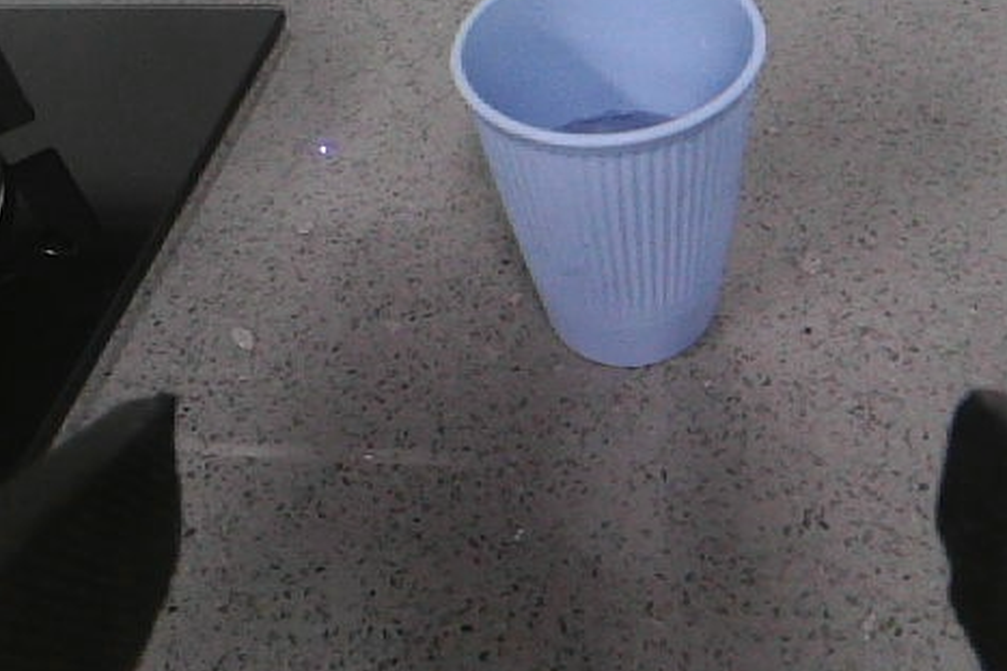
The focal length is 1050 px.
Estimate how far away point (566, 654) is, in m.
0.270
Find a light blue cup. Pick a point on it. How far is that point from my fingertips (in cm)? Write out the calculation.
Where the fingertips would meet: at (581, 471), depth ~ 11.7 cm
Light blue cup: at (602, 67), depth ~ 32.3 cm
Forward = object depth - fingertip depth = 32.3 - 11.7 = 20.6 cm
Right of the fingertips ~ 0.8 cm
Down from the fingertips ~ -6.8 cm
Distance = sqrt(forward**2 + right**2 + down**2) = sqrt(20.6**2 + 0.8**2 + (-6.8)**2) = 21.7 cm
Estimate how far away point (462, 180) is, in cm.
40.2
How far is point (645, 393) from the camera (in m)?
0.323
